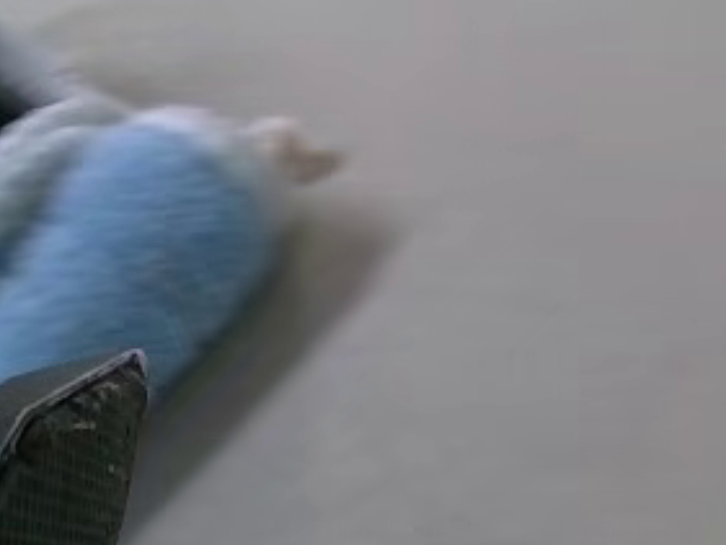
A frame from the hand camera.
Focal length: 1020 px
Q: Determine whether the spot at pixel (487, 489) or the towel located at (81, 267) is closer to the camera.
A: the spot at pixel (487, 489)
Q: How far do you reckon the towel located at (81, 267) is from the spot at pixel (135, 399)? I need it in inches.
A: approx. 3.6 in
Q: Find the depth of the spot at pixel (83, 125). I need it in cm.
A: approx. 21.1 cm
